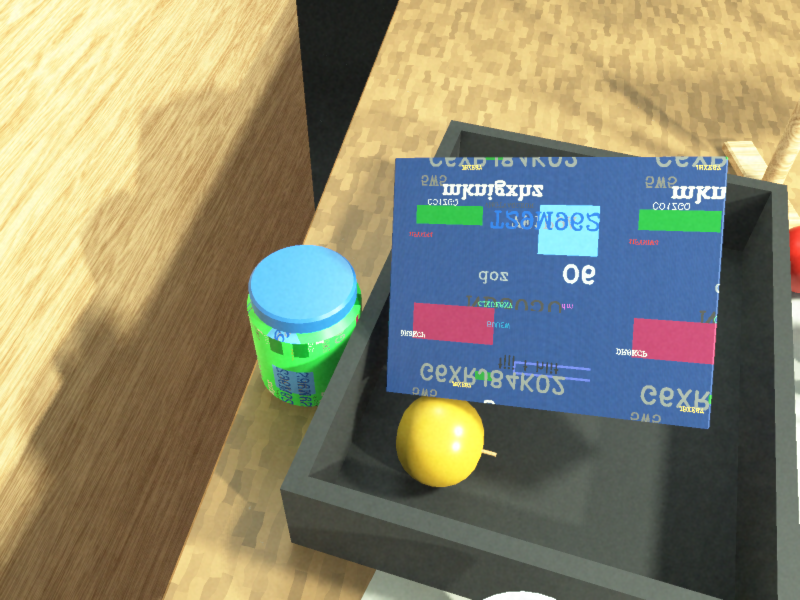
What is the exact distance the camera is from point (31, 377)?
2.404 ft

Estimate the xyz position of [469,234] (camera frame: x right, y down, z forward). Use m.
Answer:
(0.045, -0.043, 0.502)

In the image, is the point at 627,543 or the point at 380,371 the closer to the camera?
the point at 627,543

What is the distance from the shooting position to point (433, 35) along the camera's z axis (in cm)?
97.0

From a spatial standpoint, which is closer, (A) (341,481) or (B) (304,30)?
(A) (341,481)

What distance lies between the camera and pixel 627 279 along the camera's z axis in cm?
46.7

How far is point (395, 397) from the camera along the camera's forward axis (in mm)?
595

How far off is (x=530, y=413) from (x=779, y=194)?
292 mm

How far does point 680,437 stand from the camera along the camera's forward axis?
57.5cm

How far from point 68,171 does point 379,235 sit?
309 mm

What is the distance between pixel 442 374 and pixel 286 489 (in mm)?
127

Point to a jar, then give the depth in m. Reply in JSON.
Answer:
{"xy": [302, 319], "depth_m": 0.518}

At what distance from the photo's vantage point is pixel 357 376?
0.535m

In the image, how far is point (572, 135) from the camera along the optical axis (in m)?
0.832

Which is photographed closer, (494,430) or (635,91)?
(494,430)

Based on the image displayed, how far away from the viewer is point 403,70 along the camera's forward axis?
3.000 feet

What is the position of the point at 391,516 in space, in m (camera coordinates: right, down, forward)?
(-0.005, 0.127, 0.452)

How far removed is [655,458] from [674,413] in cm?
11.5
